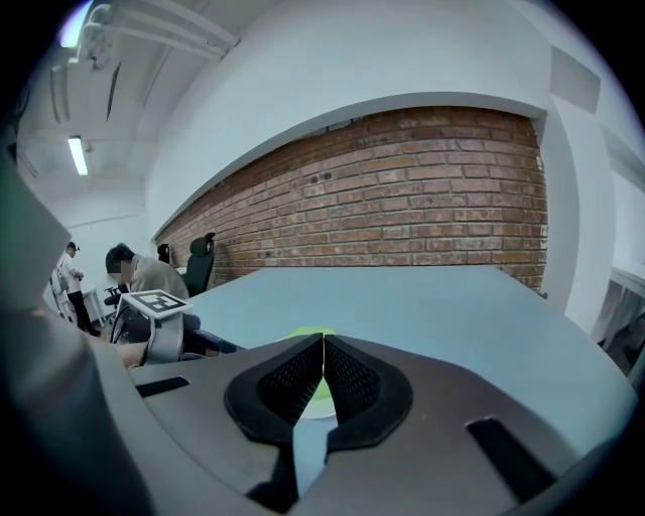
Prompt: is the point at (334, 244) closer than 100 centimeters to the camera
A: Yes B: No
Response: A: Yes

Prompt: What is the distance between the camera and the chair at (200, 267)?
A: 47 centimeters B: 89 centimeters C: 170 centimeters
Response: B: 89 centimeters

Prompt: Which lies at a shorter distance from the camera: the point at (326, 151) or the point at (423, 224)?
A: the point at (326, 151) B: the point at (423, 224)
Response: B: the point at (423, 224)

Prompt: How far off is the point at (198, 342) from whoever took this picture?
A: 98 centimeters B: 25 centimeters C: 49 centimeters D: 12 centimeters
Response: D: 12 centimeters

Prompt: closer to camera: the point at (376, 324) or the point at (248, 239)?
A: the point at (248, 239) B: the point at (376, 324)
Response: B: the point at (376, 324)

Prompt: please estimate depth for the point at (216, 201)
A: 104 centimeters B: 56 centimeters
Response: A: 104 centimeters

